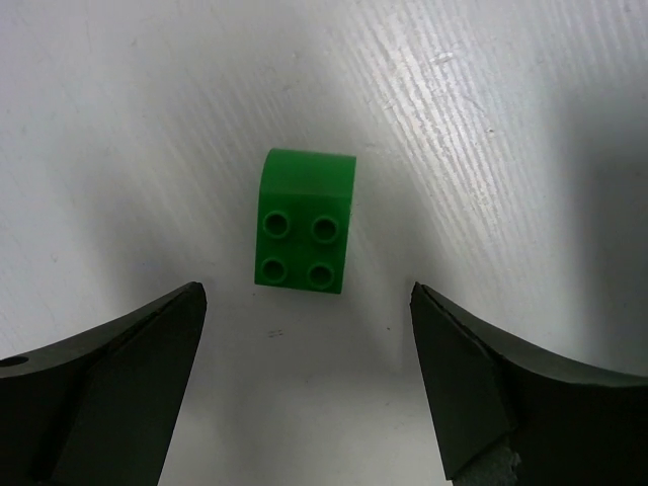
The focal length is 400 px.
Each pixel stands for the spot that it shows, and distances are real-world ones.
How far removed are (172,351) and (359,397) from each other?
0.09 m

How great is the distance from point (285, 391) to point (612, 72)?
17.3 cm

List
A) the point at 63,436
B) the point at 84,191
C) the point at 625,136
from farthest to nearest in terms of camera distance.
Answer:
1. the point at 84,191
2. the point at 625,136
3. the point at 63,436

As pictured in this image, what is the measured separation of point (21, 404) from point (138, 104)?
119mm

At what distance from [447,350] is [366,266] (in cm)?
5.4

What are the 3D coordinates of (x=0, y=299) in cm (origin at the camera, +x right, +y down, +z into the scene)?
(-14.4, 2.2, 17.4)

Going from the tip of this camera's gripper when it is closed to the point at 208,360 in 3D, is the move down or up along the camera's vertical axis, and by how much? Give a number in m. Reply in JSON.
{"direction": "down", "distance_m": 0.033}

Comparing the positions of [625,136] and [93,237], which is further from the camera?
[93,237]

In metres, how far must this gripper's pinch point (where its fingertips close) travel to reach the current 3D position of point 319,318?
0.02

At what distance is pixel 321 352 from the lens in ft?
0.55

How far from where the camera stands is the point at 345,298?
16.1cm

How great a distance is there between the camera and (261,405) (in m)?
0.18

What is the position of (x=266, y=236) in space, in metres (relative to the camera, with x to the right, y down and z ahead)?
(-0.020, -0.004, 0.137)

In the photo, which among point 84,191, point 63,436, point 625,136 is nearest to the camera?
point 63,436

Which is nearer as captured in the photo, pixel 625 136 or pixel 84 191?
pixel 625 136

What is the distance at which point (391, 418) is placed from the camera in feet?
0.57

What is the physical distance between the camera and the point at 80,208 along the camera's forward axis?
16.0 centimetres

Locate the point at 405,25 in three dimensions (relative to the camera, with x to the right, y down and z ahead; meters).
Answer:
(0.027, -0.076, 0.133)

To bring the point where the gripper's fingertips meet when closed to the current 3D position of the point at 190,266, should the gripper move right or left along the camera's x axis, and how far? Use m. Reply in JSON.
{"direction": "left", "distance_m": 0.049}

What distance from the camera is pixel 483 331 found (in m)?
0.10

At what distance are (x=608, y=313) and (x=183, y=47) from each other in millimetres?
189

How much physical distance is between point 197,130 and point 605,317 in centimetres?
17.4

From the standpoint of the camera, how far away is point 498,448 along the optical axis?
79 mm

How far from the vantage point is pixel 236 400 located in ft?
0.59

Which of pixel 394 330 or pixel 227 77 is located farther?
pixel 394 330

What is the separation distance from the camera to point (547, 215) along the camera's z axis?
14.6 cm

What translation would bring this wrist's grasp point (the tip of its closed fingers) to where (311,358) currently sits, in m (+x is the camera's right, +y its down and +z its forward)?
(0.001, 0.030, 0.020)
